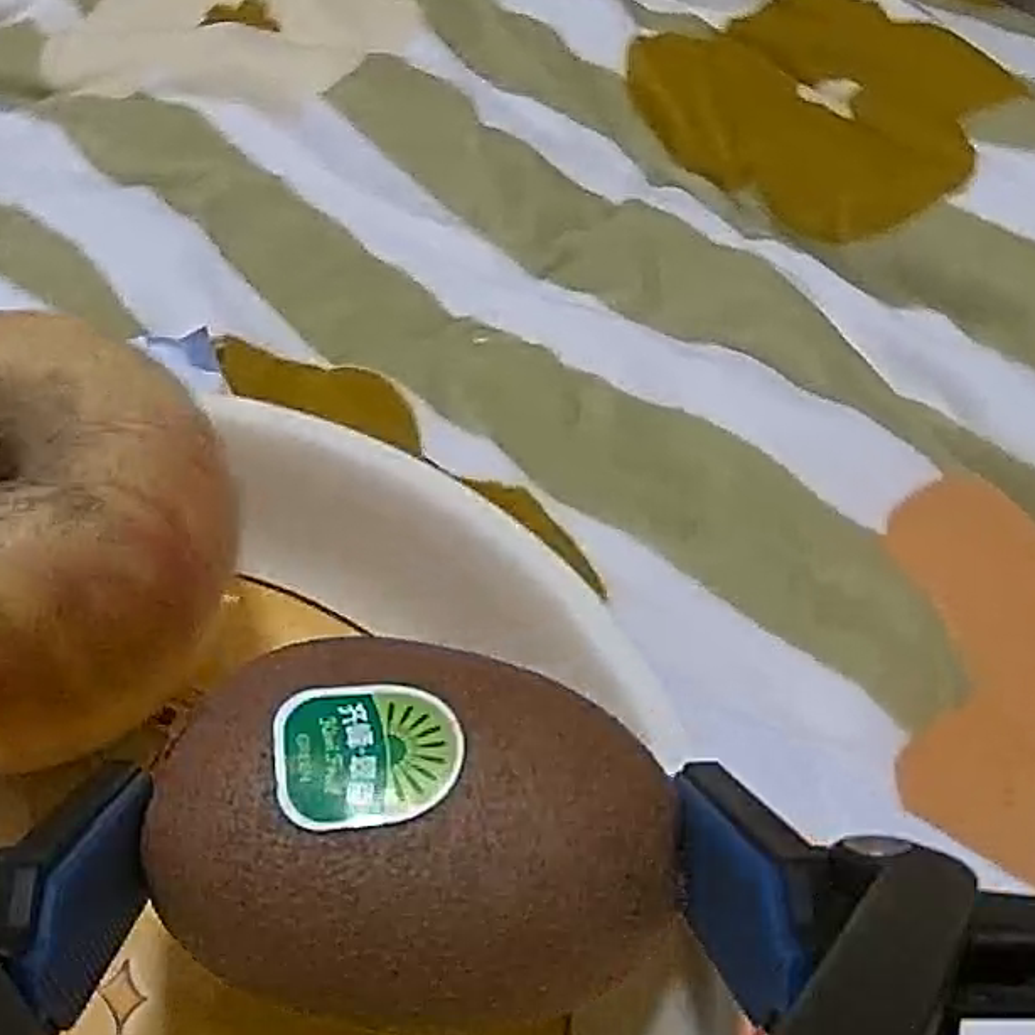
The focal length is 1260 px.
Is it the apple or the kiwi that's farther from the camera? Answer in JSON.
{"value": "apple"}
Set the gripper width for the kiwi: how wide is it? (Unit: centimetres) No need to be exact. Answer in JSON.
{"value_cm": 6}
